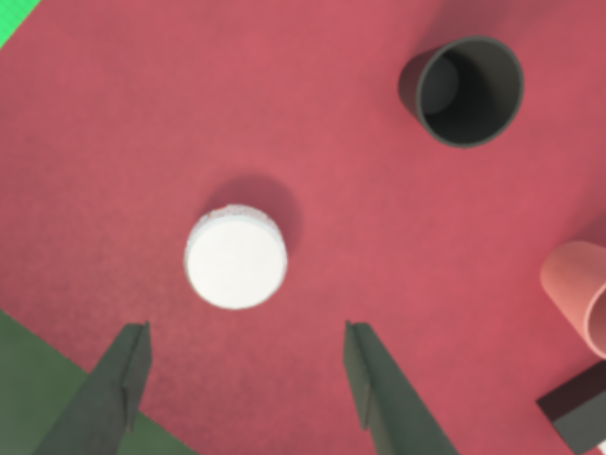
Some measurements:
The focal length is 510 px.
So which is further, the surface at 408,159 or the box at 596,405?
box at 596,405

From the camera's point of view, is the surface at 244,397 or the cup at 463,90 farther away?
surface at 244,397

Please determine how far apart the cup at 463,90 and the box at 596,405 are. (Unit: cm) Number only.
33.5

What's the depth of the surface at 164,118 in this frame? (Unit: cm) Number only.
40.7

Let me know how far beyond the surface at 157,19 the surface at 336,281 sits along the viewing direction. (Unit: cm) Number only.
9.5

what depth is the can at 235,257 at
(Unit: cm) Number only.
41.8

camera to the surface at 154,32 distance pls
(Unit: cm) Number only.
38.5

Next, the distance between the surface at 602,264 and the surface at 157,19. (Unit: cm) Number only.
40.2

